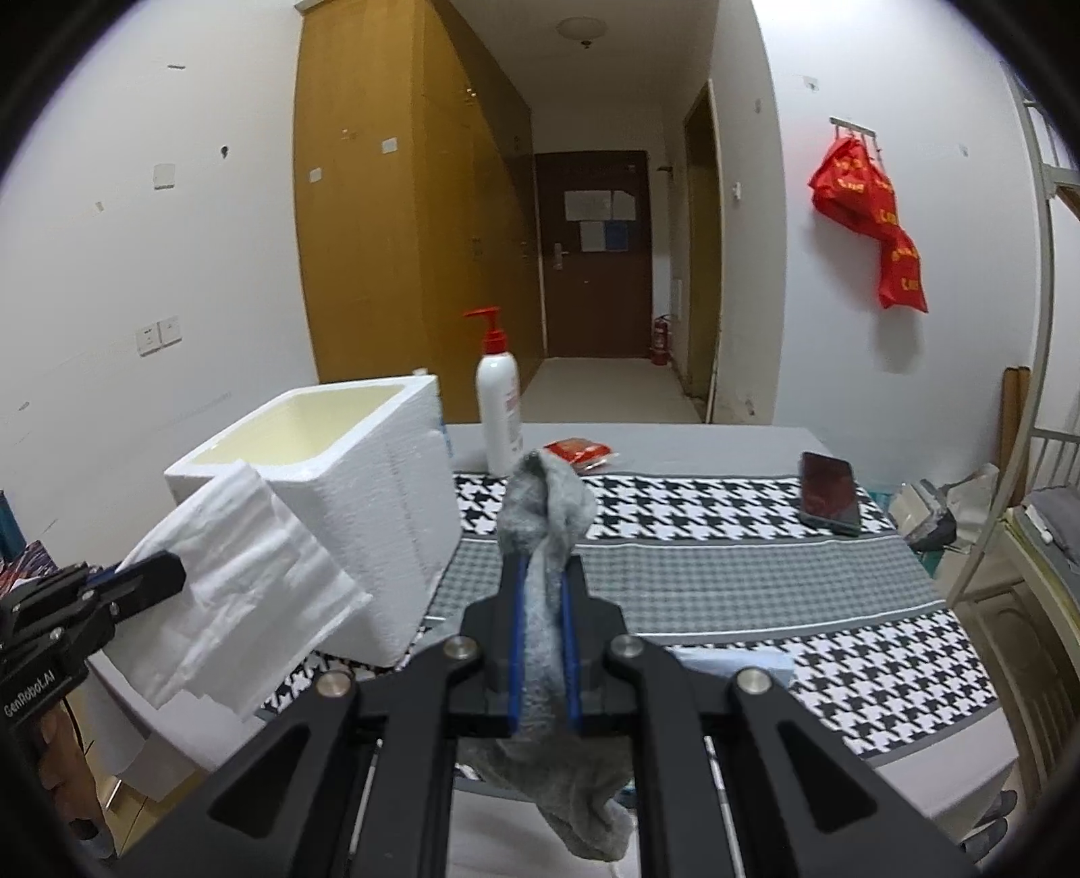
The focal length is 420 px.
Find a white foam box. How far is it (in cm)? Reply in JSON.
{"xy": [379, 487], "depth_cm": 24.7}
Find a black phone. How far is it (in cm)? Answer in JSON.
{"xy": [828, 492], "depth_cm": 39.9}
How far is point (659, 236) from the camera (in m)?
3.313
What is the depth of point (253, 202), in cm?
105.4
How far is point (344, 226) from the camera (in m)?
1.316
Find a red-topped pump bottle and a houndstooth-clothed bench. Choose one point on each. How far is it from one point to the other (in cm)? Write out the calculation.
Red-topped pump bottle: pixel (499, 412), depth ≈ 46.8 cm
Houndstooth-clothed bench: pixel (709, 580), depth ≈ 32.6 cm
Gap across the image ≈ 24.9 cm
Depth gap = 46.8 − 32.6 = 14.2 cm
Total distance = √(gap across the image² + depth gap²) = √(24.9² + 14.2²) = 28.7 cm
